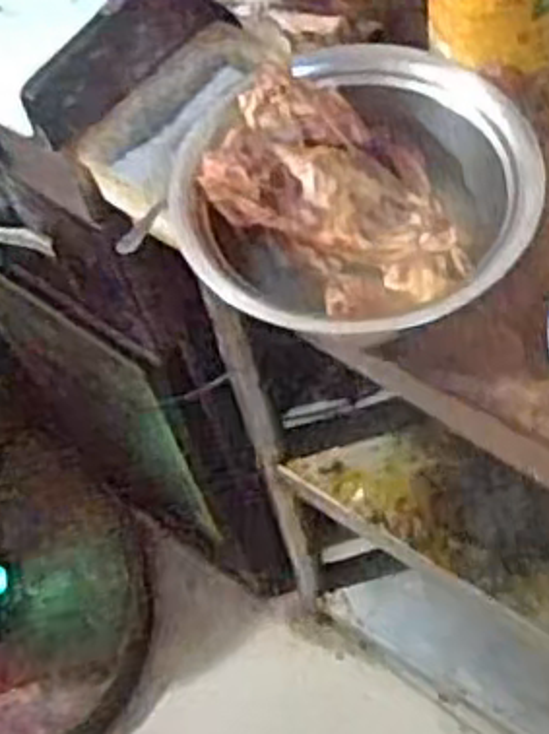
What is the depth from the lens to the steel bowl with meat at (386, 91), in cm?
81.2
